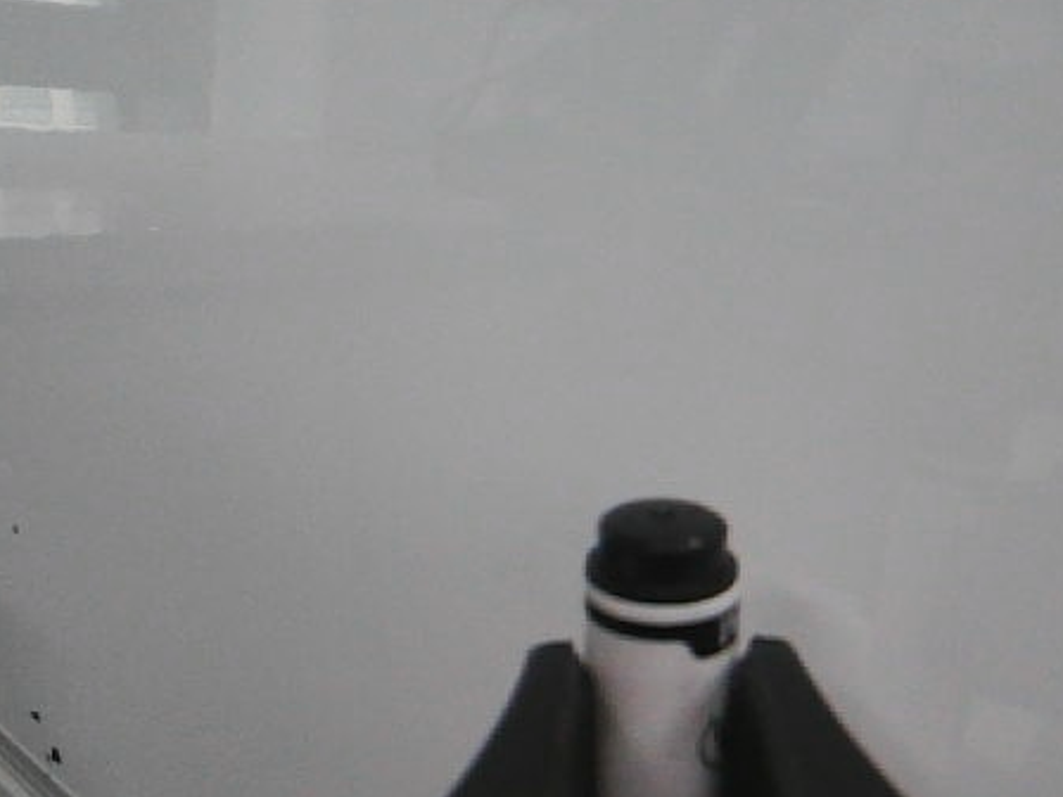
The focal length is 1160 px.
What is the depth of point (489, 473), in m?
0.181
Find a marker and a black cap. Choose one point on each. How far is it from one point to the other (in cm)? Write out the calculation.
Marker: at (660, 606), depth ≈ 10.8 cm
Black cap: at (660, 551), depth ≈ 10.8 cm
Gap across the image ≈ 0.5 cm
Depth gap = 10.8 - 10.8 = 0.0 cm
Straight-line distance = sqrt(gap across the image^2 + depth gap^2) = sqrt(0.5^2 + 0.0^2) = 0.5 cm
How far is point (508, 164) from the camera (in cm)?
16.9
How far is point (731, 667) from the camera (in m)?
0.105
